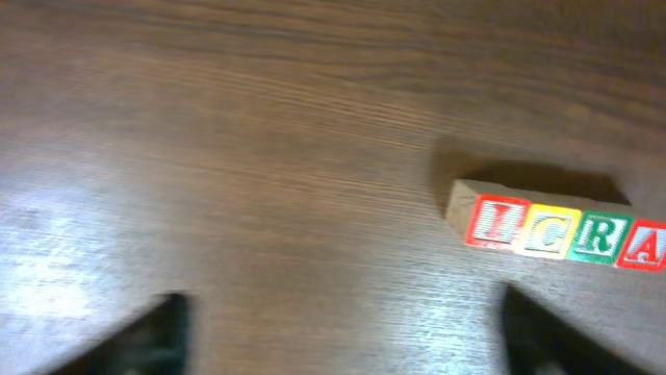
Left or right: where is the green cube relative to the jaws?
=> right
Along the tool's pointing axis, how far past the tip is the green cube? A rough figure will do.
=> about 9 centimeters
